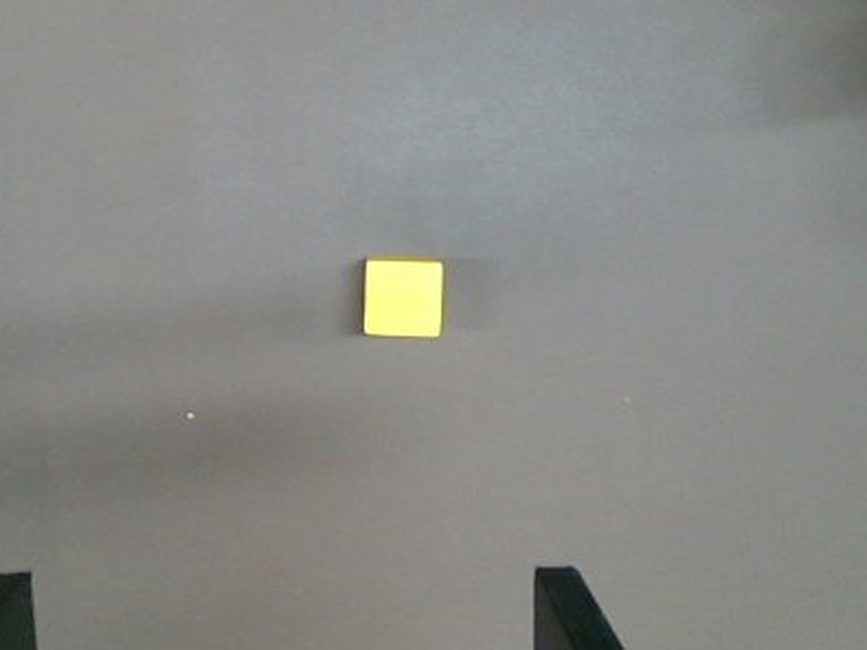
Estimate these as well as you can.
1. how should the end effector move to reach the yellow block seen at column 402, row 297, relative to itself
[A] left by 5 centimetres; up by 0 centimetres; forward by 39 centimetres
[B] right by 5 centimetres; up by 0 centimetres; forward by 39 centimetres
[B]
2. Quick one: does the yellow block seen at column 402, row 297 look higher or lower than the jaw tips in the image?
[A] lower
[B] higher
[B]
